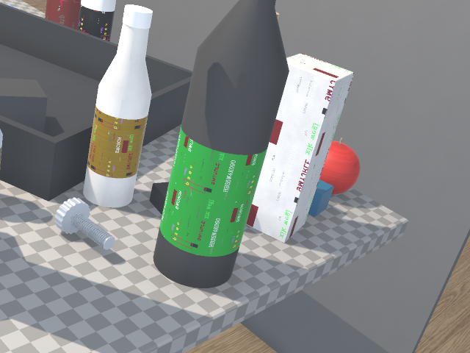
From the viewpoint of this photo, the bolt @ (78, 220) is 65.7 centimetres away.
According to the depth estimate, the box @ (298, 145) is 71.5 centimetres from the camera.
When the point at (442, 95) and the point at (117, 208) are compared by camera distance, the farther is the point at (442, 95).
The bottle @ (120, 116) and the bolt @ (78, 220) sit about 12.4 centimetres from each other.
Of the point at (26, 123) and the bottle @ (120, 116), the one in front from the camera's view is the bottle @ (120, 116).
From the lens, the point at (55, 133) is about 87.8 centimetres away.
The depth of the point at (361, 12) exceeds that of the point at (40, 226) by 55.3 centimetres.
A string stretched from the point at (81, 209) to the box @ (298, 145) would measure 25.3 centimetres.
